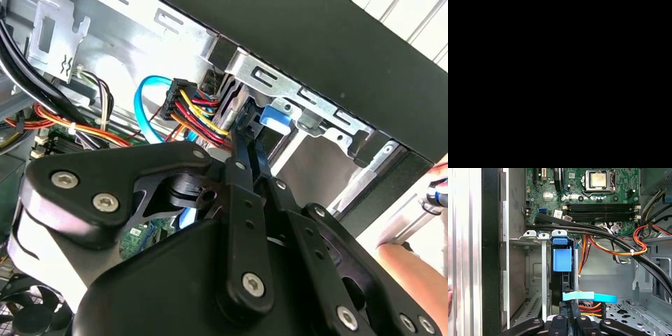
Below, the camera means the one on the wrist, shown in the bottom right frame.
Prompt: Of pixel <629, 193> and pixel <496, 286>, which sits deeper in the scene?
[1] pixel <496, 286>
[2] pixel <629, 193>
Response: 2

Prompt: Between the metal drive cage located at <530, 239> and pixel <541, 302>, which is nearer the lens?
[1] pixel <541, 302>
[2] the metal drive cage located at <530, 239>
Response: 2

Prompt: Which one is closer up, pixel <631, 192> or the disk located at <560, 282>?
[1] pixel <631, 192>
[2] the disk located at <560, 282>
Response: 2

Prompt: quick check: pixel <642, 212> or pixel <562, 235> closer to cam?
[1] pixel <642, 212>
[2] pixel <562, 235>
Response: 2

Prompt: i need the depth for pixel <486, 324>
[1] 22.1 cm
[2] 33.9 cm
[3] 14.4 cm
[4] 9.4 cm
Response: 3

Prompt: how far the disk located at <560, 282> from the metal drive cage located at <530, 239>
[1] 4.3 cm
[2] 6.9 cm
[3] 10.8 cm
Response: 2

